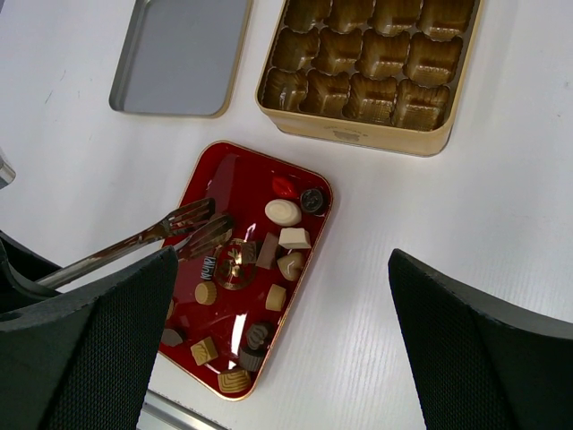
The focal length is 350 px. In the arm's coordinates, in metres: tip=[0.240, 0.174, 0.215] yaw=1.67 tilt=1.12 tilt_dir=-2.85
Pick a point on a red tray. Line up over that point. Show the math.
Red tray: at (235, 175)
Going straight down, the gripper lands at: (361, 275)
Offset right in the picture ~ -0.137 m
Offset up in the picture ~ 0.112 m
Picture right, in the arm's axes = (cos(yaw), sin(yaw)) = (cos(1.67), sin(1.67)) = (-0.099, 0.995)
Picture up, in the arm's axes = (-sin(yaw), cos(yaw)) = (-0.995, -0.099)
Move = offset right * picture right + offset up * picture up = -0.137 * (-0.099, 0.995) + 0.112 * (-0.995, -0.099) = (-0.098, -0.147) m
Goal = tip + move = (0.240, 0.174) + (-0.098, -0.147) = (0.142, 0.027) m
Length of the move = sqrt((-0.098)**2 + (-0.147)**2) = 0.177 m
Already lined up (within 0.02 m)? 0.177 >= 0.02, so no
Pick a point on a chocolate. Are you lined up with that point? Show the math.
Chocolate: at (313, 201)
Going straight down, the gripper lands at: (361, 275)
Offset right in the picture ~ -0.042 m
Offset up in the picture ~ 0.072 m
Picture right, in the arm's axes = (cos(yaw), sin(yaw)) = (cos(1.67), sin(1.67)) = (-0.099, 0.995)
Picture up, in the arm's axes = (-sin(yaw), cos(yaw)) = (-0.995, -0.099)
Move = offset right * picture right + offset up * picture up = -0.042 * (-0.099, 0.995) + 0.072 * (-0.995, -0.099) = (-0.067, -0.049) m
Goal = tip + move = (0.240, 0.174) + (-0.067, -0.049) = (0.173, 0.125) m
Length of the move = sqrt((-0.067)**2 + (-0.049)**2) = 0.083 m
Lined up (within 0.02 m)? 0.083 >= 0.02, so no
